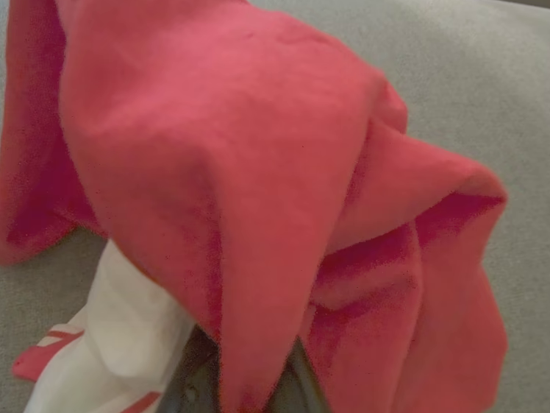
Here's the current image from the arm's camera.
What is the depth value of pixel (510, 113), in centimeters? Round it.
Roughly 30 centimeters
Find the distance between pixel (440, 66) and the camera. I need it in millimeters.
Roughly 301 millimeters
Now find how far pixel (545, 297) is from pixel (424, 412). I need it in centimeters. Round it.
Roughly 13 centimeters
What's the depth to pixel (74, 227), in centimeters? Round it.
Roughly 18 centimeters
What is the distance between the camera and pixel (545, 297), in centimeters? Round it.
Roughly 23 centimeters
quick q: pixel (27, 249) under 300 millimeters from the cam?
Yes
